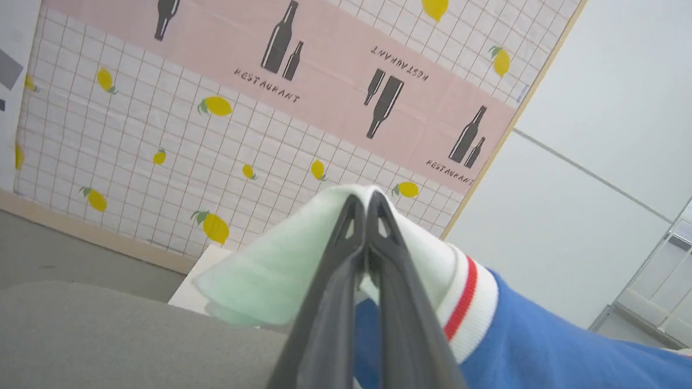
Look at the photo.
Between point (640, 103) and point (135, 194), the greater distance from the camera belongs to point (640, 103).
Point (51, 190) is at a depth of 31 in.
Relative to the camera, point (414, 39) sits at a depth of 29 in.
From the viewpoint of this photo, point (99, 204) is 32 in away.
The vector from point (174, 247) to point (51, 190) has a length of 14 in.
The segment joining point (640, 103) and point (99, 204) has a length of 74 in.
